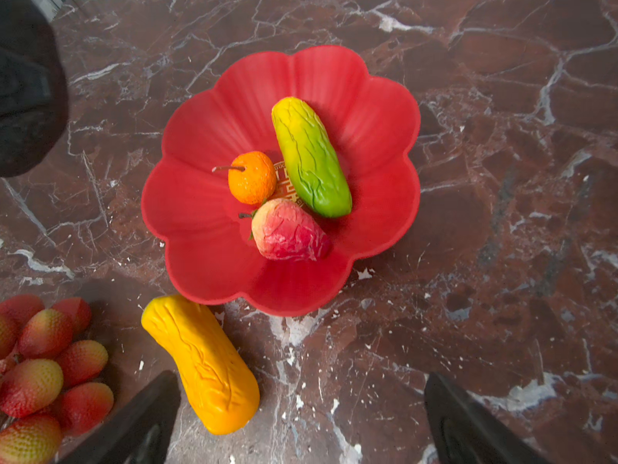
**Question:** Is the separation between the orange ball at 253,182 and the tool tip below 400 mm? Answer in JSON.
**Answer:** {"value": true}

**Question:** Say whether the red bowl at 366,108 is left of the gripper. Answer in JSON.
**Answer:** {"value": false}

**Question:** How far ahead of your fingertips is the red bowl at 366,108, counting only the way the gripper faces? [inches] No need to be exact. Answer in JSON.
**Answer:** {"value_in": 8}

